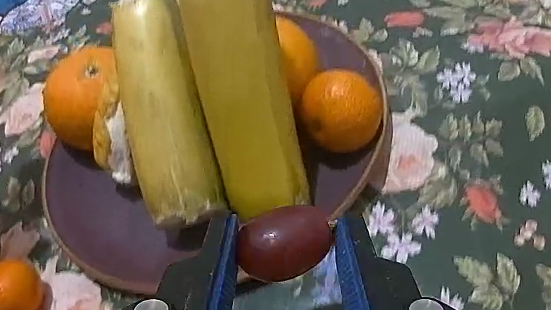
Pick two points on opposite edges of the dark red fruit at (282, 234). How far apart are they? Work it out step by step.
Physical span ~ 1.8 cm
Opposite edges: (278, 208), (290, 278)
Span in pixels = sqrt((290 - 278)**2 + (278 - 208)**2) = 71 px
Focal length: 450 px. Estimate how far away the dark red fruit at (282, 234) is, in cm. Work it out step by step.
Depth = focal length * physical span / span in pixels = 450 * 1.8 / 71 = 11.4 cm
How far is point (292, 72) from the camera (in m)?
0.203
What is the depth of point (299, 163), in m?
0.178
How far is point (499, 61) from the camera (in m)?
0.235
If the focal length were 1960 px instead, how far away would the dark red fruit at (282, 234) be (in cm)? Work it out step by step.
Depth = focal length * physical span / span in pixels = 1960 * 1.8 / 71 = 49.7 cm
